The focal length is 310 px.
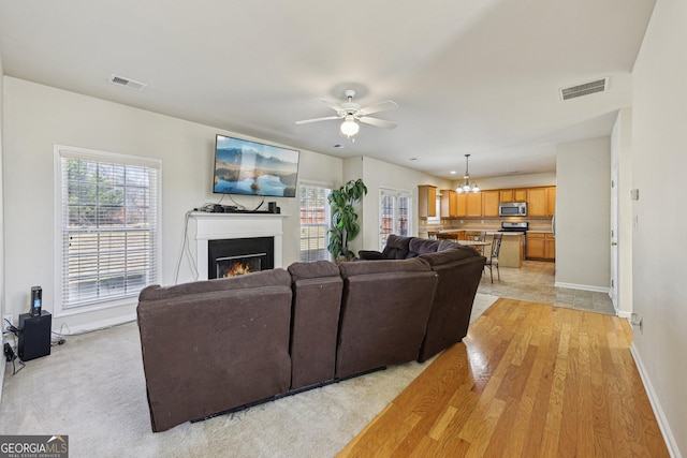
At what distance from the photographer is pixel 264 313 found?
6.06 ft

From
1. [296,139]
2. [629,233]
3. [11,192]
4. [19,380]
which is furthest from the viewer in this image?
[296,139]

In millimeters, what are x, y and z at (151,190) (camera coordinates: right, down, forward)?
(-2419, -488, 3857)

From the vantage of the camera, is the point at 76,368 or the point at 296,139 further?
the point at 296,139

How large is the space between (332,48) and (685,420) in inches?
120

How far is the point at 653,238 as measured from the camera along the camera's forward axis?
2.03 metres

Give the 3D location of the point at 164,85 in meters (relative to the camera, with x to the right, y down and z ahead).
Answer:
(-1.79, -1.44, 3.07)

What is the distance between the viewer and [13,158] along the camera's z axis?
290 cm

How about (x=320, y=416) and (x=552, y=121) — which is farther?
(x=552, y=121)

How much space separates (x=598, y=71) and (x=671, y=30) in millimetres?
1315

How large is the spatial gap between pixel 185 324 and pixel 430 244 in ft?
11.6

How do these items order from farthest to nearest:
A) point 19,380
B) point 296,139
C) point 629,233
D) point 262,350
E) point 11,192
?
point 296,139
point 629,233
point 11,192
point 19,380
point 262,350

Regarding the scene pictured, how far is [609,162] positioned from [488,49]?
398 centimetres

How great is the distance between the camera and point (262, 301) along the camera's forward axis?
1826 mm

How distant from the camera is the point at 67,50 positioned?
96.7 inches

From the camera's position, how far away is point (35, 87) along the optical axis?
3.03 m

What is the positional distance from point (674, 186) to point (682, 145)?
227mm

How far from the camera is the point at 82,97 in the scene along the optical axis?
10.8 feet

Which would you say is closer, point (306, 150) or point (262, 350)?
point (262, 350)

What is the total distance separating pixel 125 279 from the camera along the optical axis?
366cm

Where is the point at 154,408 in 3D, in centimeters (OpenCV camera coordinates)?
(-105, 99, 169)

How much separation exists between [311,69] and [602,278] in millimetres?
5589

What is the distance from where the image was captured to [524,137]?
5.07m
